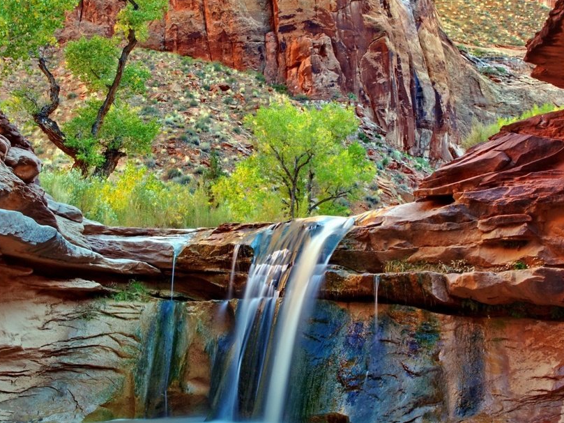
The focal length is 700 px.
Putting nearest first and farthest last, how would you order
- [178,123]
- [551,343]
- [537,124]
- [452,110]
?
1. [551,343]
2. [537,124]
3. [178,123]
4. [452,110]

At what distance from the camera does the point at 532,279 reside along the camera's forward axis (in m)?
8.97

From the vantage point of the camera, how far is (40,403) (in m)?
10.4

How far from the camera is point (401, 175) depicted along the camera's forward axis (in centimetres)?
3988

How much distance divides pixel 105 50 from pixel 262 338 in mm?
17904

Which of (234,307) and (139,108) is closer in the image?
(234,307)

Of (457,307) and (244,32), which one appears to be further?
(244,32)

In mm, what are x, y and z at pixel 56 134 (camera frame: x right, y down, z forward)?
(-7686, -2628, 23932)

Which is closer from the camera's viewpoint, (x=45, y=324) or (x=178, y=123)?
(x=45, y=324)

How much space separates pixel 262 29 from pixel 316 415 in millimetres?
36412

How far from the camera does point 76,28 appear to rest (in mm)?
44298

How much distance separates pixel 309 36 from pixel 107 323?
3272 centimetres

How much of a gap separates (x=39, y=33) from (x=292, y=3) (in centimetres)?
2166

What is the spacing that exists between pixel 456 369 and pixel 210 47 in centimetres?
3681

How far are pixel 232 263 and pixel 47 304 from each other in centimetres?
324

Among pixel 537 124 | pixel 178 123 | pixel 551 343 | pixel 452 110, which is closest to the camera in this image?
pixel 551 343

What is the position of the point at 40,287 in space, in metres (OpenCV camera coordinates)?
(-3.78, 1.19, 10.94)

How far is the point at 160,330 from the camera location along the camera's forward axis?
1185cm

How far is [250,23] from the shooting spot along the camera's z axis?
4328 cm

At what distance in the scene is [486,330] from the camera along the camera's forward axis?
379 inches

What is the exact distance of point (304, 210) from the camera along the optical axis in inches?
1019

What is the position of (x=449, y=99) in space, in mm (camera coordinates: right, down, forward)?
(11579, -7760, 48876)

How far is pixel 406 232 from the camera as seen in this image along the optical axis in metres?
11.0
